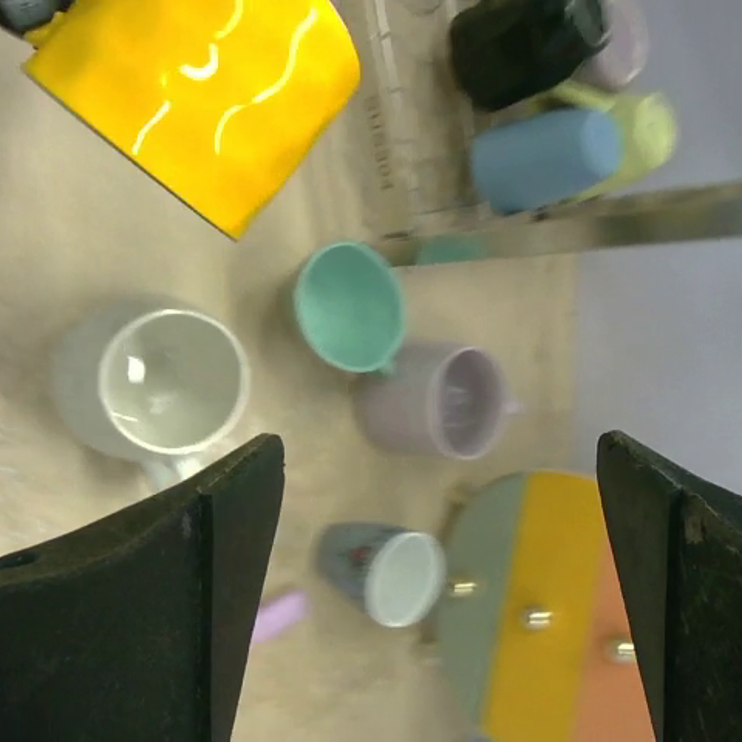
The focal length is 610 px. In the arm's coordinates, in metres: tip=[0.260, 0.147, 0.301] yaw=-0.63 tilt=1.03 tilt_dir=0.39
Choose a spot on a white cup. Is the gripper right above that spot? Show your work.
White cup: pixel (147, 374)
Where the gripper would land: (124, 378)
Offset right in the picture ≈ 0.014 m
Offset up in the picture ≈ 0.001 m
Picture right, in the arm's axes = (cos(yaw), sin(yaw)) = (cos(-0.63), sin(-0.63)) = (0.808, -0.589)
Picture up, in the arm's axes = (-sin(yaw), cos(yaw)) = (0.589, 0.808)
Move = offset right · picture right + offset up · picture up = 0.014 · (0.808, -0.589) + 0.001 · (0.589, 0.808) = (0.012, -0.007) m
New position = tip + move = (0.260, 0.147) + (0.012, -0.007) = (0.272, 0.140) m
Length of the move = √(0.012² + (-0.007)²) = 0.014 m
Lined up (within 0.02 m)? 0.014 < 0.02, so yes
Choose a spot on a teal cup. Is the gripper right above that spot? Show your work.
Teal cup: pixel (347, 294)
Where the gripper would land: (124, 378)
Offset right in the picture ≈ 0.156 m
Offset up in the picture ≈ 0.057 m
Picture right, in the arm's axes = (cos(yaw), sin(yaw)) = (cos(-0.63), sin(-0.63)) = (0.808, -0.589)
Picture up, in the arm's axes = (-sin(yaw), cos(yaw)) = (0.589, 0.808)
Move = offset right · picture right + offset up · picture up = 0.156 · (0.808, -0.589) + 0.057 · (0.589, 0.808) = (0.160, -0.046) m
New position = tip + move = (0.260, 0.147) + (0.160, -0.046) = (0.420, 0.101) m
Length of the move = √(0.160² + (-0.046)²) = 0.166 m
Lined up (within 0.02 m)? 0.166 ≥ 0.02, so no
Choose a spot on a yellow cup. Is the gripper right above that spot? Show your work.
Yellow cup: pixel (215, 93)
Where the gripper would land: (124, 378)
Offset right in the picture ≈ -0.021 m, ignoring height (the point only appears right of the landing spot because of the viewpoint)
Offset up in the picture ≈ 0.103 m
Picture right, in the arm's axes = (cos(yaw), sin(yaw)) = (cos(-0.63), sin(-0.63)) = (0.808, -0.589)
Picture up, in the arm's axes = (-sin(yaw), cos(yaw)) = (0.589, 0.808)
Move = offset right · picture right + offset up · picture up = -0.021 · (0.808, -0.589) + 0.103 · (0.589, 0.808) = (0.044, 0.096) m
New position = tip + move = (0.260, 0.147) + (0.044, 0.096) = (0.304, 0.243) m
Length of the move = √(0.044² + 0.096²) = 0.106 m
Lined up (within 0.02 m)? 0.106 ≥ 0.02, so no
